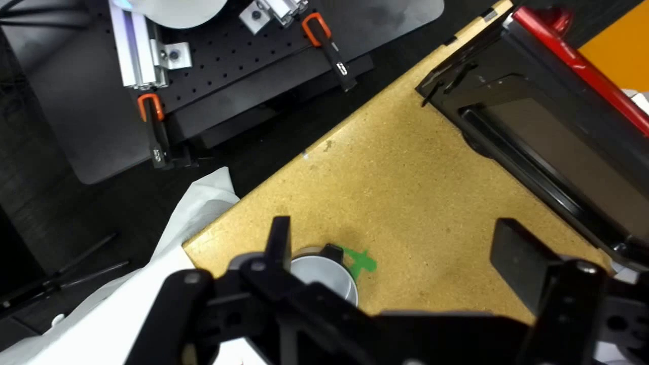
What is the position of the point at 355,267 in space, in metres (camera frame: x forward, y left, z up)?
(0.576, -0.047, -0.129)

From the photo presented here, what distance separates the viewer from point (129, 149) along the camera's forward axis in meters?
0.57

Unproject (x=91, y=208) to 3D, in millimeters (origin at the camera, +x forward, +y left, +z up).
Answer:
(1391, 870, -88)

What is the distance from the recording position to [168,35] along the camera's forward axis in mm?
540

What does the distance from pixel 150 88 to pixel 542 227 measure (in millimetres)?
615

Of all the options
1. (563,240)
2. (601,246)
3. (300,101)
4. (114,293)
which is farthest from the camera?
(300,101)

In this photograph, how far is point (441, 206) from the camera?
558 mm

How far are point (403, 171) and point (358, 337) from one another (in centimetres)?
49.3

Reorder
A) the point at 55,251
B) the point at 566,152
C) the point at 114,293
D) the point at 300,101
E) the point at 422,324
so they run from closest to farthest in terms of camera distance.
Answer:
the point at 422,324 → the point at 566,152 → the point at 114,293 → the point at 300,101 → the point at 55,251

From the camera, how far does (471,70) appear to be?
0.34m

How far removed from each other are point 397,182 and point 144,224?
115.1 cm

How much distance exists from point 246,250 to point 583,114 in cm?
46.7

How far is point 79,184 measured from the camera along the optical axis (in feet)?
4.53

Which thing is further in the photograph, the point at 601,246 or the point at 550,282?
the point at 601,246

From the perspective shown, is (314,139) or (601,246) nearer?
(601,246)

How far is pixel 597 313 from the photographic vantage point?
0.287 ft

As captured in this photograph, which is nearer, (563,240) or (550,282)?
(550,282)

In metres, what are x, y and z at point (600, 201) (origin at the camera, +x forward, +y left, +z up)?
(0.417, -0.309, -0.018)

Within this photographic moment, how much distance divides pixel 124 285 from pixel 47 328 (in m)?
1.22

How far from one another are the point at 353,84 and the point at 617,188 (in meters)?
0.34

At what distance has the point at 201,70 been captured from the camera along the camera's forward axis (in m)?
0.55

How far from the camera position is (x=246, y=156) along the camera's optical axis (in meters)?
1.34

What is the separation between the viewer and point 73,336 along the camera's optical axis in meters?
0.61
